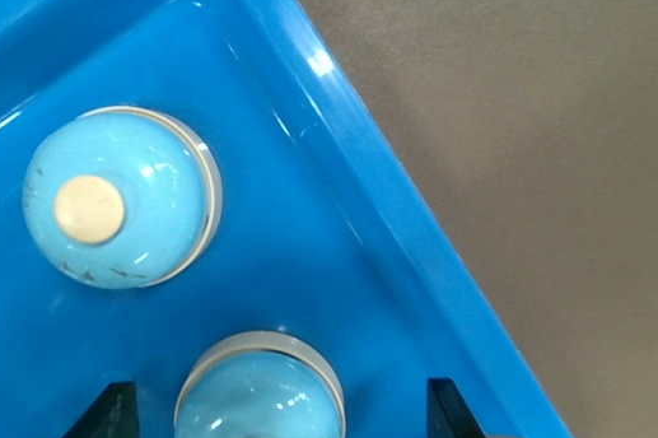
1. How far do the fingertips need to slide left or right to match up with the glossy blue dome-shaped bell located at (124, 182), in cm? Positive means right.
-4.7
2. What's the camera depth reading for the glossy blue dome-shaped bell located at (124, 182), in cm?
14.8
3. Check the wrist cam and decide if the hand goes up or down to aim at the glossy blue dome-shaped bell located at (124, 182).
up
